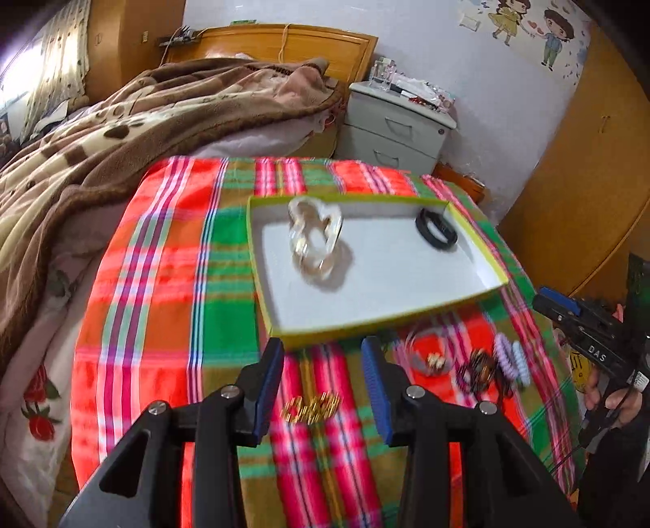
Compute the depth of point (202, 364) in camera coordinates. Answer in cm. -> Approximately 16.0 cm.
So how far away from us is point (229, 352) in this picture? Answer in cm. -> Roughly 17.1 cm.
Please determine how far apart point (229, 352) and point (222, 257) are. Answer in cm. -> approx 9.5 cm
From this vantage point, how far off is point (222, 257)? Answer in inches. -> It's about 8.8 in away.
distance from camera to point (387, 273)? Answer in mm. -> Approximately 250 mm.
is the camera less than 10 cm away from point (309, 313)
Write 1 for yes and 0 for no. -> 0
